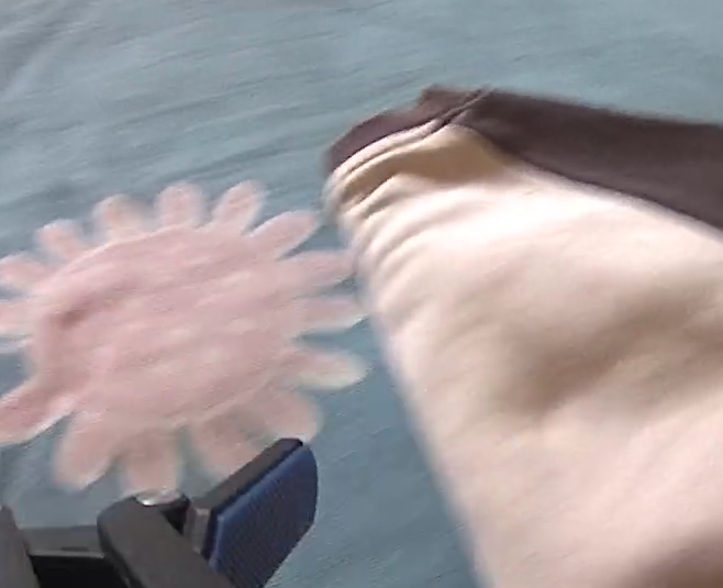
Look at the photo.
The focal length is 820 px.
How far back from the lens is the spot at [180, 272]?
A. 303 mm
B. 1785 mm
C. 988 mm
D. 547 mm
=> A
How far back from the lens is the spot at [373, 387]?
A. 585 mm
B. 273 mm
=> B
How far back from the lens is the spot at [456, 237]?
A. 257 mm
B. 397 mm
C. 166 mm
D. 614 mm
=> A
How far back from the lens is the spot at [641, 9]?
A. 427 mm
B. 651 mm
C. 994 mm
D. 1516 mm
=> A
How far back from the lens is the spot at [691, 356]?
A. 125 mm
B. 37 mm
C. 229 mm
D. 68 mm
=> C
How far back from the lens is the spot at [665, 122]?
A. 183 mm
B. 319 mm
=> B
